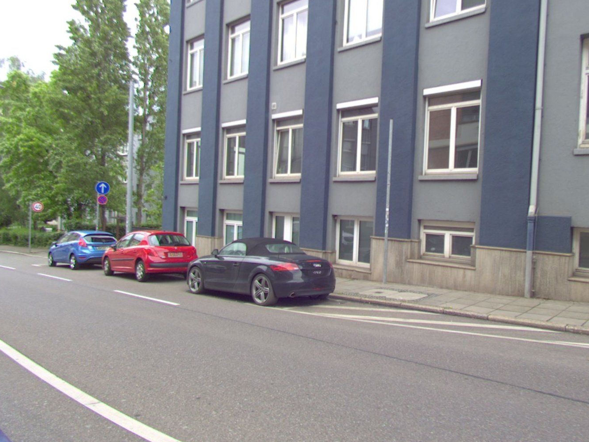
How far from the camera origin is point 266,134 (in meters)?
15.4

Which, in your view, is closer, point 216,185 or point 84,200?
point 216,185

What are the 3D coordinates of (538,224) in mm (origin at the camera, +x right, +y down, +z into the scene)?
(5117, 75, 8761)

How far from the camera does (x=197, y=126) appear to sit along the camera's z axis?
1868cm

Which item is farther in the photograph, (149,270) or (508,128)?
(149,270)

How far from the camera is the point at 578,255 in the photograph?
28.1 feet

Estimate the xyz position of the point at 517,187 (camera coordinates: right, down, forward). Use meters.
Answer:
(4.82, -0.70, 9.06)

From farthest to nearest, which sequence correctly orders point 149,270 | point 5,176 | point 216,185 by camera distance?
point 5,176 > point 216,185 > point 149,270

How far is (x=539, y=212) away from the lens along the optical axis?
8.84 meters

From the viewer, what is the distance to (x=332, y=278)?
9.02m

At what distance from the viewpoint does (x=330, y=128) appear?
1320cm

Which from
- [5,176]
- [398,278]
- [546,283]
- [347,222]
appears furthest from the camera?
[5,176]

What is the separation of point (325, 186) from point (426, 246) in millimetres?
3656

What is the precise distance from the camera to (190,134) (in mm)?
19356

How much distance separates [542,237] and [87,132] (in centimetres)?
2744

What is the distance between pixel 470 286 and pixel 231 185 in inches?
392

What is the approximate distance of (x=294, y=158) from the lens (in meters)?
14.9

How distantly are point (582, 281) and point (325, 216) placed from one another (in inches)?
278

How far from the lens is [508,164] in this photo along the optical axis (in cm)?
922

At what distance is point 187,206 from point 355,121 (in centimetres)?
918

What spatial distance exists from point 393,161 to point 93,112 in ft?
76.7

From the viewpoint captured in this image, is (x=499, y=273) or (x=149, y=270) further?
(x=149, y=270)

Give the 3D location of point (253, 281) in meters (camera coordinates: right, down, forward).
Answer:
(-0.80, 1.20, 9.12)
